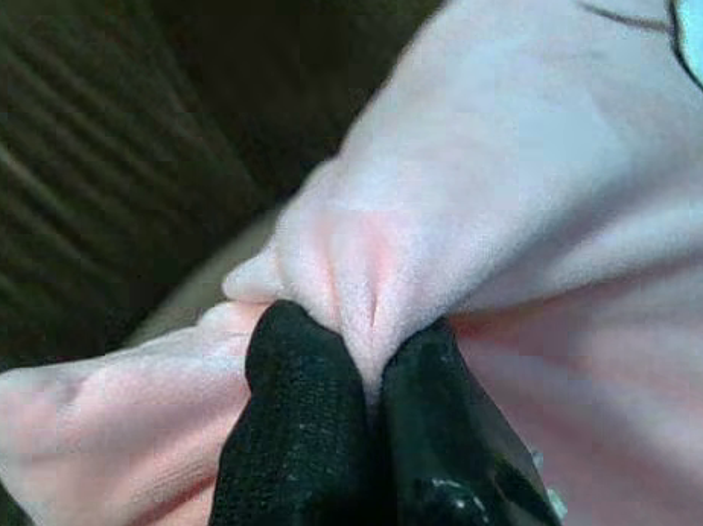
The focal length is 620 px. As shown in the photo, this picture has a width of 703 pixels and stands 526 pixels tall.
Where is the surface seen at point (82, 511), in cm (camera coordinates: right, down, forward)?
(-4.8, 4.4, 10.4)

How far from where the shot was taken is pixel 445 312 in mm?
79

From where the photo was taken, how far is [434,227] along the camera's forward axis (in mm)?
82

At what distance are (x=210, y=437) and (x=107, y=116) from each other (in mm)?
529

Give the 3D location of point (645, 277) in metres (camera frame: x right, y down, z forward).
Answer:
(0.051, 0.003, 0.110)

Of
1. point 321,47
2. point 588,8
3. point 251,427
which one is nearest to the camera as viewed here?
point 251,427

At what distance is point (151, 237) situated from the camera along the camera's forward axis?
0.615 metres

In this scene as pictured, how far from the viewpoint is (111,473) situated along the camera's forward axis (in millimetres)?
102

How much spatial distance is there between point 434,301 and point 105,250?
58.1 cm

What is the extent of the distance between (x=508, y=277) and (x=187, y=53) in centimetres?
51.6

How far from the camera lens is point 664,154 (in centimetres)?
11.4

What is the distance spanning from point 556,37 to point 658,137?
3.4cm

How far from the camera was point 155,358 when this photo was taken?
102mm

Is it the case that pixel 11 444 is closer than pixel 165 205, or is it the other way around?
pixel 11 444

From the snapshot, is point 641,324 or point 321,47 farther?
point 321,47

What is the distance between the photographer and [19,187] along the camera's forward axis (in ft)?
1.829

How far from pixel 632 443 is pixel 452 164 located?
2.54 inches

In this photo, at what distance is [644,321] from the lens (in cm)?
11.5

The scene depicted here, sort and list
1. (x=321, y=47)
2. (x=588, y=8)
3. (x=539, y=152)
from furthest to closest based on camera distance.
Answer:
1. (x=321, y=47)
2. (x=588, y=8)
3. (x=539, y=152)

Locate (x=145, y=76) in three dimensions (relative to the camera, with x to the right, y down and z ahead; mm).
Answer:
(-188, -169, 555)

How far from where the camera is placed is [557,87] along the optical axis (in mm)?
117

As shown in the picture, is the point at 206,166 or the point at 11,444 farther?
the point at 206,166

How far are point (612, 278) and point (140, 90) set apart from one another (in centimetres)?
53.7
